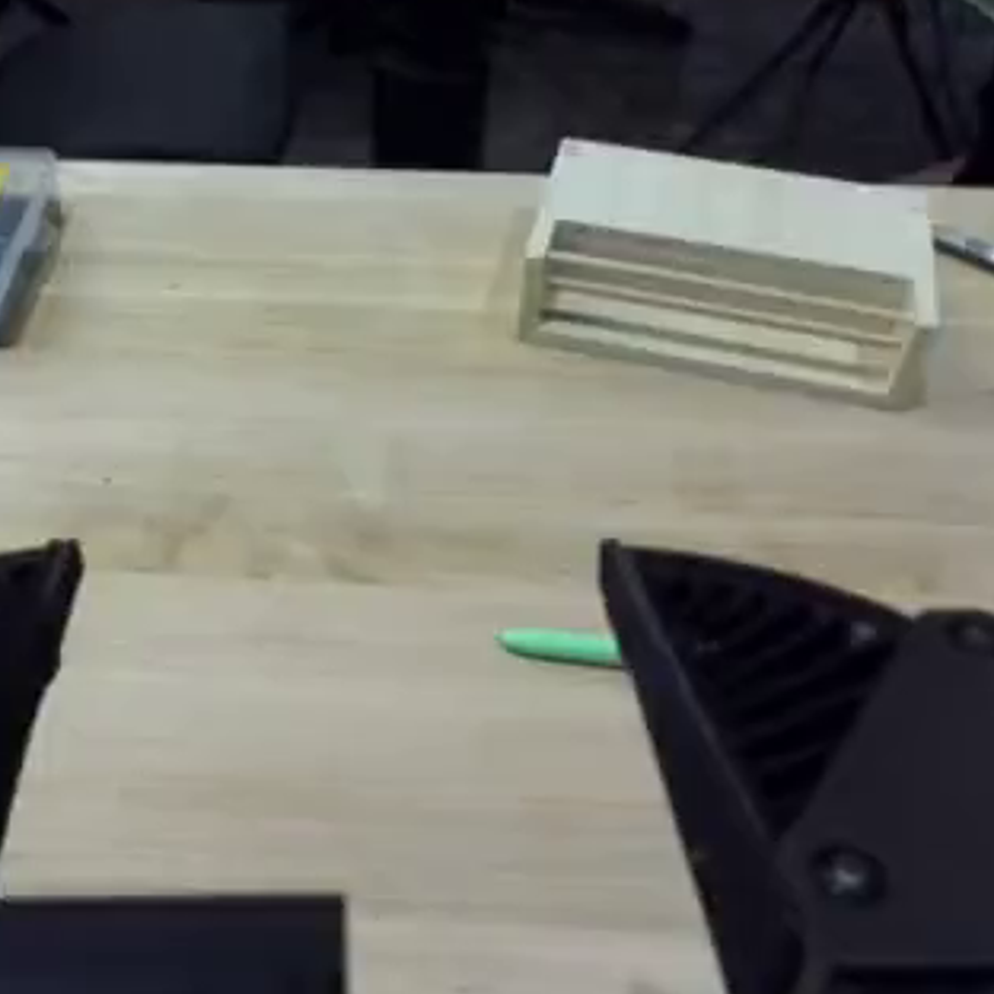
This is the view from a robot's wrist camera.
**Question:** How long do you think the pale wooden box at (731, 266) is, in millimeters? No need to be exact.
**Answer:** About 185 mm.

**Question:** How far from the camera would you say the pale wooden box at (731, 266) is, in millimeters? No need to be exact.
**Answer:** About 550 mm.

